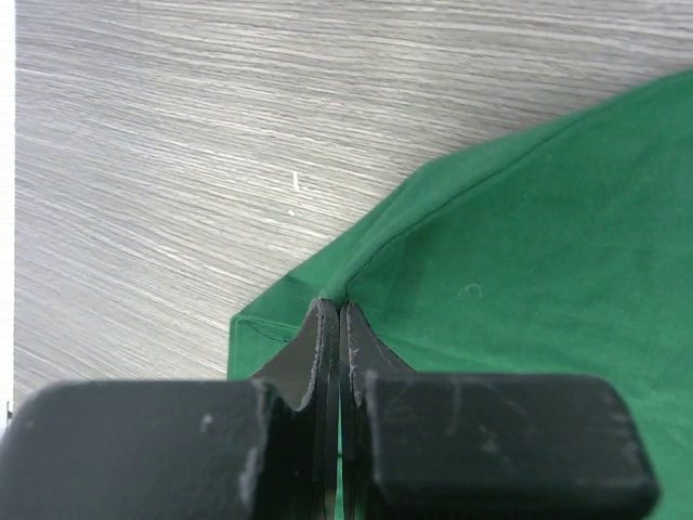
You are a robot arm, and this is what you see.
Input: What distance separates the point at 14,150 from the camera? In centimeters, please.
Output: 32.0 centimeters or so.
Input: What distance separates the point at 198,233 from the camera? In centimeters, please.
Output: 26.6 centimeters or so.
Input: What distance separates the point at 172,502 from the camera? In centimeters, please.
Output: 2.9 centimeters or so.
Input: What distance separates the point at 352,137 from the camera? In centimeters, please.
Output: 21.8 centimeters or so.
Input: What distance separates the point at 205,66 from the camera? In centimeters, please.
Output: 24.4 centimeters or so.
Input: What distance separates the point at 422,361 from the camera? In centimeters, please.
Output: 22.2 centimeters or so.
